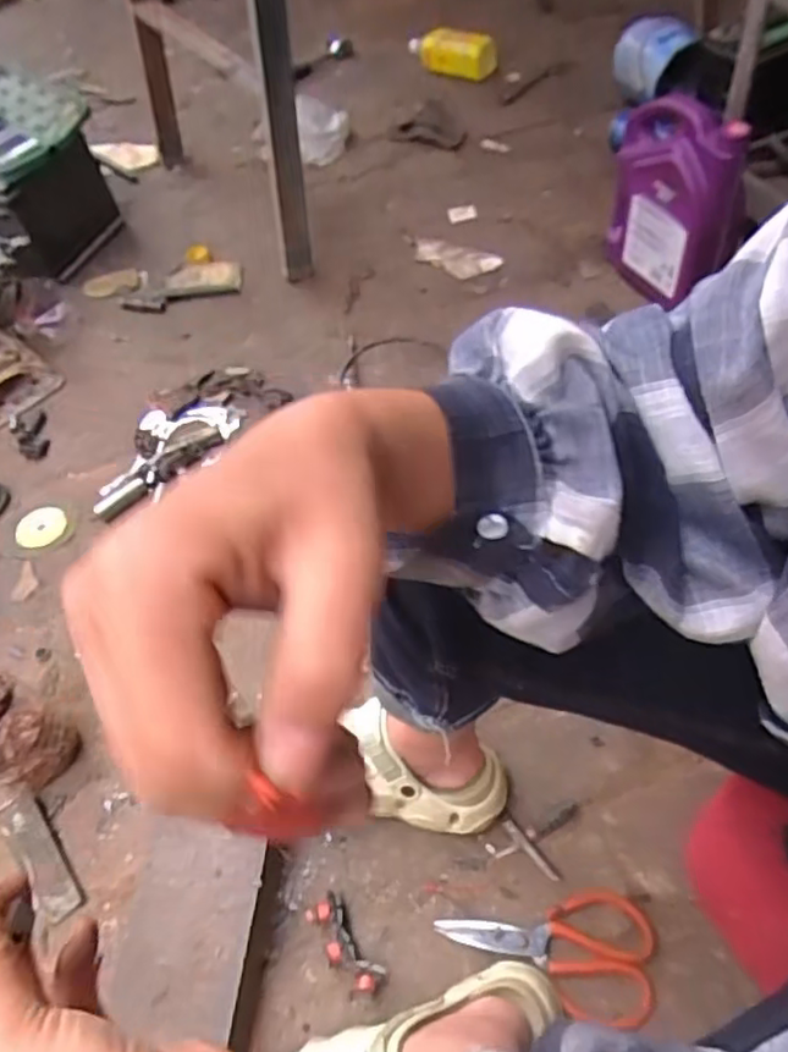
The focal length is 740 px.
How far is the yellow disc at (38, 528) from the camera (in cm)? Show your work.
Edge pixels: (15, 527), (68, 527)
Physical span ≈ 7.3 cm
Span in the image = 68 − 15 = 53 px
Distance = focal length × physical span ÷ span in the image = 740 × 7.3 ÷ 53 = 101.9 cm
